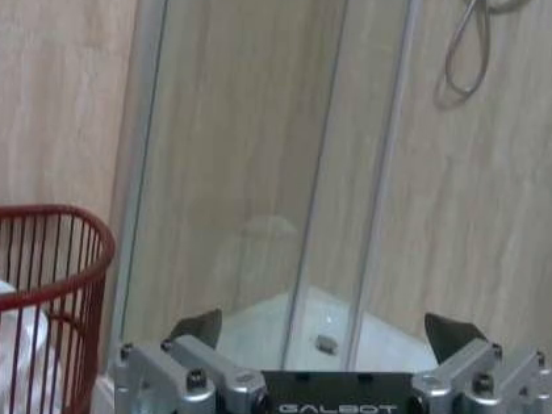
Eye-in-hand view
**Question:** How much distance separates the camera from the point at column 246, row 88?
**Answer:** Roughly 0.665 m from the viewpoint.

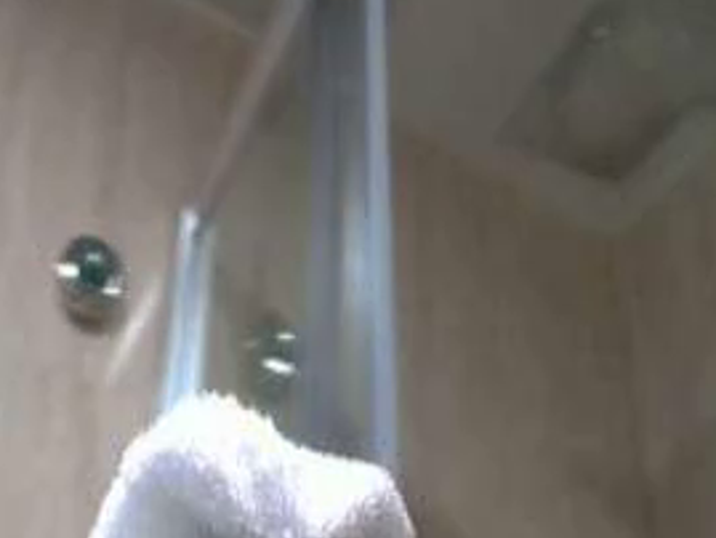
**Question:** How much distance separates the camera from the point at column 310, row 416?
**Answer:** Roughly 0.686 m from the viewpoint.

